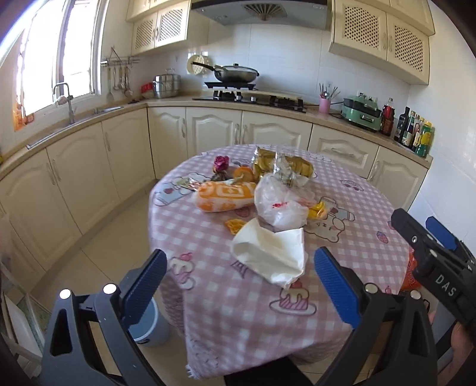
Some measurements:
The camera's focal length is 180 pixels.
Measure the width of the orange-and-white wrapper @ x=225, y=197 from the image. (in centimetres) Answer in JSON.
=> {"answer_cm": 4.7}
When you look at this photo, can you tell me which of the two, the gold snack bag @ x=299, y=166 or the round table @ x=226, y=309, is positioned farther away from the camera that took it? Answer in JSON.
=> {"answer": "gold snack bag"}
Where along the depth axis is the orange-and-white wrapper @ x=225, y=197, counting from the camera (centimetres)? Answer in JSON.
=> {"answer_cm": 28.2}
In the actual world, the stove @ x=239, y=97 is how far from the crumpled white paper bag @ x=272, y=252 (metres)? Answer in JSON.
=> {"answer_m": 1.111}
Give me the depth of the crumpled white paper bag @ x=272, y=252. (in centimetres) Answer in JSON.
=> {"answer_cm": 19.3}
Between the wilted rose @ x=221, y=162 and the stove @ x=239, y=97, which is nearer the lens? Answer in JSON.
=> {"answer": "wilted rose"}
